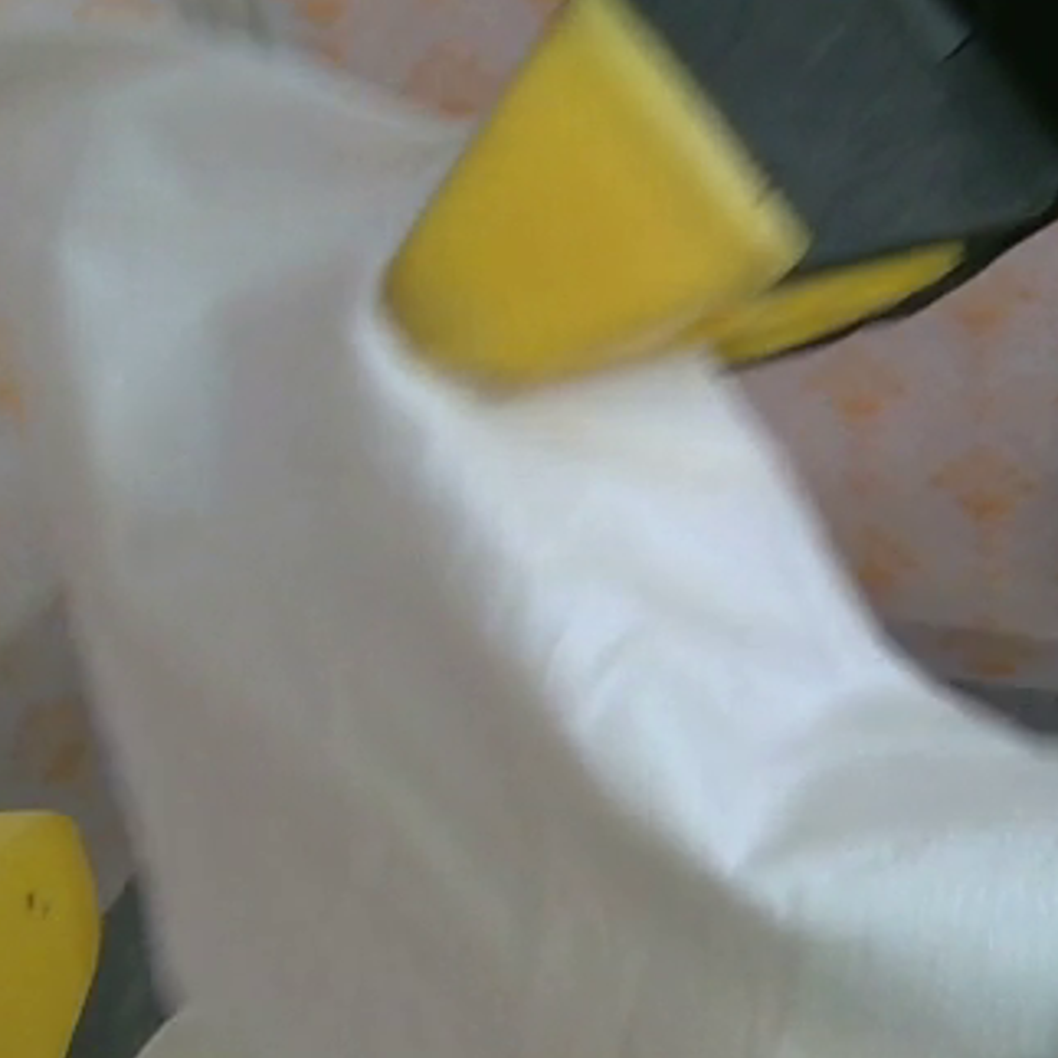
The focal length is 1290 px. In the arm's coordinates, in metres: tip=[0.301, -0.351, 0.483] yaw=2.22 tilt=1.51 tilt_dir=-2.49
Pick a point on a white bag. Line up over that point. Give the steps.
White bag: at (637, 794)
Spot straight below the gripper: (710, 919)
Gap right in the image ≈ -0.005 m
Gap up in the image ≈ 0.009 m
Image right, in the arm's axes = (cos(yaw), sin(yaw)) = (cos(2.22), sin(2.22)) = (-0.605, 0.797)
Image up, in the arm's axes = (-sin(yaw), cos(yaw)) = (-0.797, -0.605)
Move = gap right × image right + gap up × image up = -0.005 × (-0.605, 0.797) + 0.009 × (-0.797, -0.605) = (-0.004, -0.009) m
New position = tip + move = (0.301, -0.351) + (-0.004, -0.009) = (0.297, -0.360) m
Distance to move = √((-0.004)² + (-0.009)²) = 0.010 m
Already lined up (within 0.02 m)? 0.010 < 0.02, so yes
